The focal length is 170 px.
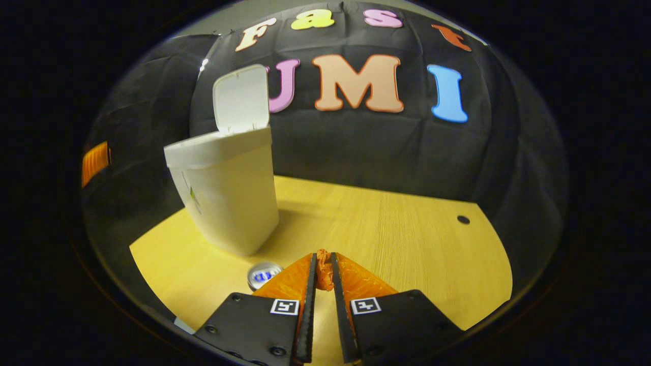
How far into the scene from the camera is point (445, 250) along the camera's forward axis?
12.31 inches

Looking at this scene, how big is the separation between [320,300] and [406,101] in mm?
734

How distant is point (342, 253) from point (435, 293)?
0.227m

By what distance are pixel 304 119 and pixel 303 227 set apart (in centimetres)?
52.6

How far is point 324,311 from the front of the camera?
216mm

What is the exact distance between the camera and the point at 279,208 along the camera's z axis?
0.516 meters

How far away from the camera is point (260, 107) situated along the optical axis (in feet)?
1.084

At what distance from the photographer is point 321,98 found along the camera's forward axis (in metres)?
0.580

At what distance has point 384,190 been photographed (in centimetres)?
69.3

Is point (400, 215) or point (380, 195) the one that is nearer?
point (400, 215)

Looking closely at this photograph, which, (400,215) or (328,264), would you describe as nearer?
(328,264)

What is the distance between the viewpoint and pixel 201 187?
0.705 feet

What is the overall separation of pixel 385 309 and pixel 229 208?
0.271 m

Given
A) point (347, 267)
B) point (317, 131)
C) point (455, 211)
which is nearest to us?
point (347, 267)

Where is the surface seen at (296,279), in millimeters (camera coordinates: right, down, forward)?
(-17, 61, 99)

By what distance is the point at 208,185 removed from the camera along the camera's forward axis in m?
0.215

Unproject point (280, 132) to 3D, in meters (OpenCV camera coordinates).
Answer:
(-0.196, -0.357, 0.718)

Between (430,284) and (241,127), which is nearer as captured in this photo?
(430,284)

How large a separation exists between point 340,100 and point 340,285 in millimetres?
695

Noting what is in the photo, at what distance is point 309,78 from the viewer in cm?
54.2

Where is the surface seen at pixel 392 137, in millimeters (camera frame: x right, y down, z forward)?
(274, -272, 571)

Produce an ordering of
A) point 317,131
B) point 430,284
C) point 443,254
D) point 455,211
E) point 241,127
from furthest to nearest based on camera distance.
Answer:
point 317,131 → point 455,211 → point 241,127 → point 443,254 → point 430,284

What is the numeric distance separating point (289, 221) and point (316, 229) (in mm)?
82
